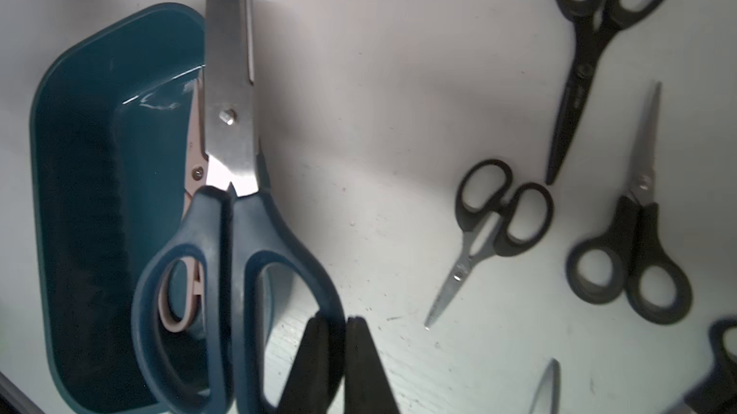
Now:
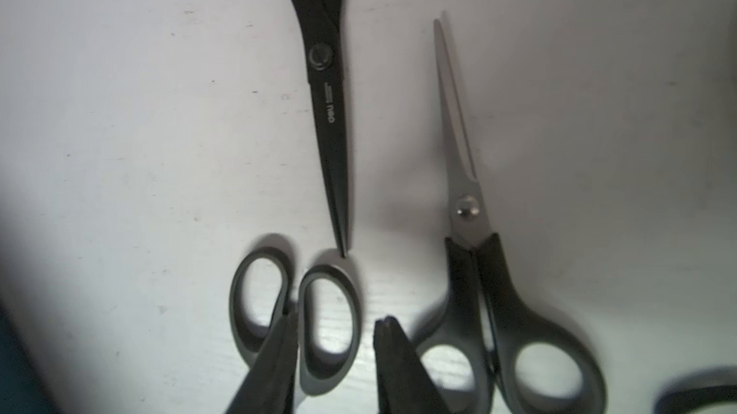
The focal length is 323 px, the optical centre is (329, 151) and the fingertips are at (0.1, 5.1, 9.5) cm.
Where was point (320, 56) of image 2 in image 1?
[587, 70]
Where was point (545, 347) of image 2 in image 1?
[662, 271]
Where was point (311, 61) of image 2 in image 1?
[579, 71]
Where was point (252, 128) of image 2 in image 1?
[513, 92]
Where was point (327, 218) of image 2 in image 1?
[545, 159]
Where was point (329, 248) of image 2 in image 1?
[539, 177]
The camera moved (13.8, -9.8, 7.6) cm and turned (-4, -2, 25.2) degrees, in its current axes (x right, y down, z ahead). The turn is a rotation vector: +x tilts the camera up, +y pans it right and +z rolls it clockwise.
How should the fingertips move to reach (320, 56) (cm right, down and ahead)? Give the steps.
Same point in image 1: (587, 70)
Lens distortion: small
Corrected for the turn = (587, 70) rotated by (4, 2, -25.2) degrees = (546, -68)
Parallax in x = 546 - 320 = 226 px
Pixels from centre = 546 - 329 = 217 px
Depth = (focal length * move right - pixels from centre * move ahead) / parallax = (323 * 13.8 - 217 * 7.6) / 226 = (4457.4 - 1649.2) / 226 = 2808.2 / 226 = 12.4 cm
Right of the camera ≈ -0.3 cm
Down from the camera ≈ -3.4 cm
From the fingertips = (right, down, depth) - fingertips = (-0.3, -3.4, 12.4) - (0.1, 5.1, 9.5) = (-0.4, -8.5, 2.9) cm
Between the fingers? no
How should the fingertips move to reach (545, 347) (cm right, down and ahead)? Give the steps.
Same point in image 1: (662, 271)
Lens distortion: small
Corrected for the turn = (662, 271) rotated by (4, 2, -25.2) degrees = (699, 92)
Parallax in y = 92 - 347 = -255 px
Pixels from centre = 92 - 151 = -59 px
Depth = (focal length * move down - pixels from centre * move ahead) / parallax = (323 * (-9.8) - (-59) * 7.6) / (-255) = (-3165.4 - (-448.4)) / (-255) = -2717 / (-255) = 10.7 cm
Right of the camera ≈ 7.2 cm
Down from the camera ≈ 6.1 cm
From the fingertips = (right, down, depth) - fingertips = (7.2, 6.1, 10.7) - (0.1, 5.1, 9.5) = (7.1, 1.0, 1.2) cm
Between the fingers? no
